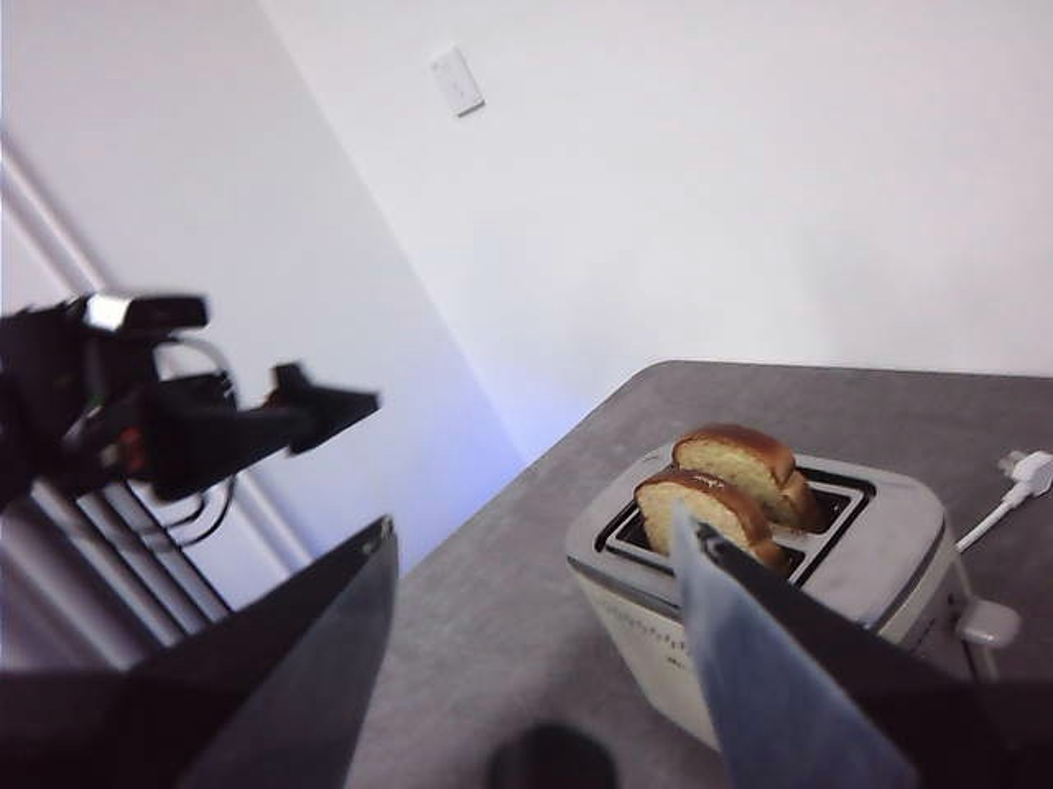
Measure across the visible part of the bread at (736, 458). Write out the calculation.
Physical size ≈ 9.7 cm
Edge pixels: (691, 433), (817, 504)
Size in pixels = √((817 - 691)² + (504 - 433)²) = 145 px
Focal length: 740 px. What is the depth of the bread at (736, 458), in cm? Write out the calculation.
Distance from the camera = focal length × physical size / size in pixels = 740 × 9.7 / 145 = 49.5 cm
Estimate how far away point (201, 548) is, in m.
1.49
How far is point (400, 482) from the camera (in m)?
1.71
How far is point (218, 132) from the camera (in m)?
1.48
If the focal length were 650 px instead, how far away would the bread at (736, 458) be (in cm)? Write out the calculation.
Distance from the camera = focal length × physical size / size in pixels = 650 × 9.7 / 145 = 43.5 cm
